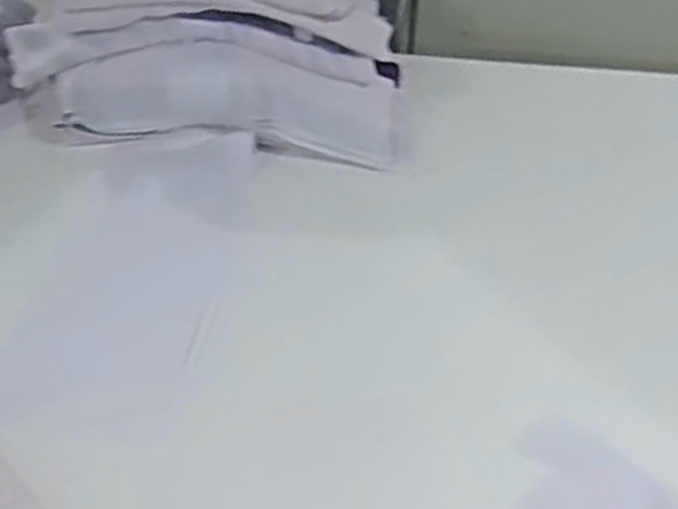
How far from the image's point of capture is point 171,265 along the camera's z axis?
0.908 meters

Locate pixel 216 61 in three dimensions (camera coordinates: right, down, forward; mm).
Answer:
(-143, -225, 1035)

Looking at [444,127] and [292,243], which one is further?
[444,127]

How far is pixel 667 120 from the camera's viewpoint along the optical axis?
1.143 metres

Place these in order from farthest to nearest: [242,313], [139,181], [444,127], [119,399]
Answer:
1. [444,127]
2. [139,181]
3. [242,313]
4. [119,399]

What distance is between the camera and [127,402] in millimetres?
794

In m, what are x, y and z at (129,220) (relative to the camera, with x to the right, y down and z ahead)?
(-0.223, -0.036, 0.948)

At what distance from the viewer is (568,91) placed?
1165 millimetres

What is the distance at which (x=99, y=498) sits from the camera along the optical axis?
70.8 cm

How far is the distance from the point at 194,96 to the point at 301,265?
0.250m

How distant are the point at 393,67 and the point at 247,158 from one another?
0.243 m

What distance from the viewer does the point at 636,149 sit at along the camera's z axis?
1.126m

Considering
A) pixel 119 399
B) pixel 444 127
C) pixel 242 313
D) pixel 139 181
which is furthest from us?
pixel 444 127

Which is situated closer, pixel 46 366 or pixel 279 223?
pixel 46 366

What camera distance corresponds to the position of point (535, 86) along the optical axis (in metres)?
1.165

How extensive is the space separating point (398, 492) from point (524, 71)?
0.654 meters

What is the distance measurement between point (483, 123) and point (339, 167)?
21.2 cm

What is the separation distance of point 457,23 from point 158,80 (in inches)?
22.13

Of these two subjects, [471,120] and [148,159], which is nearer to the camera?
[148,159]

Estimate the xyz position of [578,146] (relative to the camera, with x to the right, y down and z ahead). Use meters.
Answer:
(0.306, -0.137, 1.123)

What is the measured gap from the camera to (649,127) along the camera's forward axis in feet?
3.736

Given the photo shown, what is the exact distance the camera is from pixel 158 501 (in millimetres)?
720

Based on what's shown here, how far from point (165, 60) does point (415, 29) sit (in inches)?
19.90
